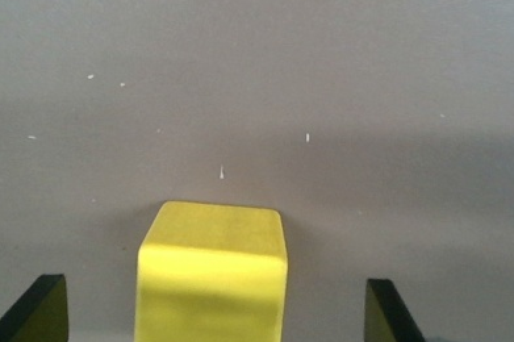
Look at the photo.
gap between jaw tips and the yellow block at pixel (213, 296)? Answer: 0.003 m
